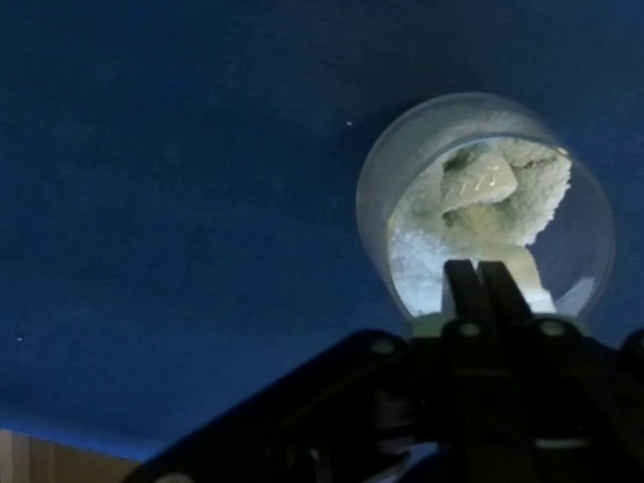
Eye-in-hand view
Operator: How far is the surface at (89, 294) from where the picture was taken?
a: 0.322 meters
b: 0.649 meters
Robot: a: 0.322 meters
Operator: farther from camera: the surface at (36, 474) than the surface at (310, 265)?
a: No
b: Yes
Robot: b: Yes
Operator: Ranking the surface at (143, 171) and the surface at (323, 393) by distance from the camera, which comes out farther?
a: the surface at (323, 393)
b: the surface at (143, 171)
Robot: b: the surface at (143, 171)
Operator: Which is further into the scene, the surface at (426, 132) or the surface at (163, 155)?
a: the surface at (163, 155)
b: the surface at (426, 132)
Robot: a: the surface at (163, 155)
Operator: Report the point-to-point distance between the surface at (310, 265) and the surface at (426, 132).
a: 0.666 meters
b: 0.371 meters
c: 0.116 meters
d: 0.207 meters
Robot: c: 0.116 meters
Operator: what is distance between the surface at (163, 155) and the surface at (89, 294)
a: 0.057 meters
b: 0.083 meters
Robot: b: 0.083 meters
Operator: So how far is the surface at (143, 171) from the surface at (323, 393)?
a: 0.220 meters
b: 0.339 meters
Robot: a: 0.220 meters
